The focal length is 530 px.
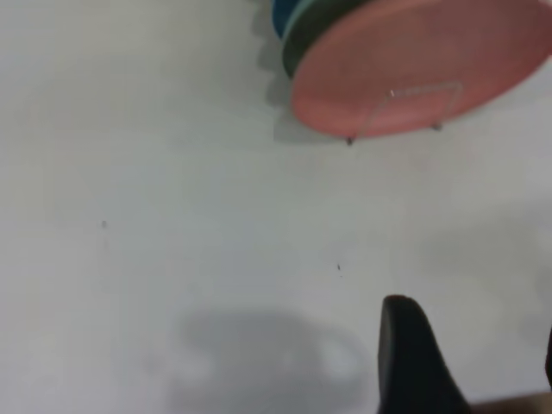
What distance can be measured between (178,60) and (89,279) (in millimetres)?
226

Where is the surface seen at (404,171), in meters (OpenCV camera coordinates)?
(0.115, -0.040, 0.499)

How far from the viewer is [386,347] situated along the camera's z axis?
4.29 inches

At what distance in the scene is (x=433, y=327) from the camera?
47.3cm

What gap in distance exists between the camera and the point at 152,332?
1.555 feet

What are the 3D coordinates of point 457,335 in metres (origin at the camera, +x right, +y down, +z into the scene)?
(0.156, 0.108, 0.472)

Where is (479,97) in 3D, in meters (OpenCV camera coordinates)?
(0.170, -0.100, 0.459)

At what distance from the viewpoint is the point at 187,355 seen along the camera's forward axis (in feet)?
1.54

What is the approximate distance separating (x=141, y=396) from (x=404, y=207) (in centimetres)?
29.0

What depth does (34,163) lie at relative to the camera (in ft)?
1.65

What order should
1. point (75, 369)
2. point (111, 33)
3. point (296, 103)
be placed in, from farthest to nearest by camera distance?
point (111, 33)
point (75, 369)
point (296, 103)

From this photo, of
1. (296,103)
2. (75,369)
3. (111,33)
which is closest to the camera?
(296,103)

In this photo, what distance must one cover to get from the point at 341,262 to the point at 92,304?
22.8cm

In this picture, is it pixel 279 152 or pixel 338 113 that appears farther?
pixel 279 152

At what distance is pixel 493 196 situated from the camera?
0.49 meters

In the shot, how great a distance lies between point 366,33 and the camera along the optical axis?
0.35m

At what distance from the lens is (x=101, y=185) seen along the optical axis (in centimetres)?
50.0

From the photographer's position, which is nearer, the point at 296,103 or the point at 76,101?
the point at 296,103

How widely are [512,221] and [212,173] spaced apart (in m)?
0.28

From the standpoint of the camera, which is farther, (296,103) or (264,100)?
(264,100)

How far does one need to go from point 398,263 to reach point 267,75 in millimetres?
221

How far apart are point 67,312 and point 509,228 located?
0.41 metres

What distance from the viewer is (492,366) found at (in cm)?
46.7
